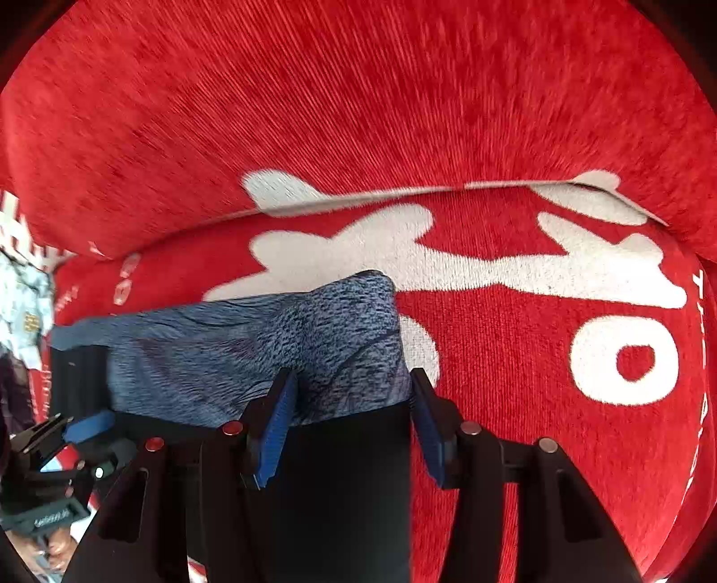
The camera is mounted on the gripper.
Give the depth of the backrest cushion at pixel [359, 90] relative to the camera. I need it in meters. 0.082 meters
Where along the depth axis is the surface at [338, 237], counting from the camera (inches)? 6.7 inches
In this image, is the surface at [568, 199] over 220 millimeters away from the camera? nope
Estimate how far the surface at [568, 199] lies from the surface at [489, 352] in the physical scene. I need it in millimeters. 125 millimeters
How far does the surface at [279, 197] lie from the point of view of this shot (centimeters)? 14.9 centimeters
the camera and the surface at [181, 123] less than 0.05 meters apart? nope
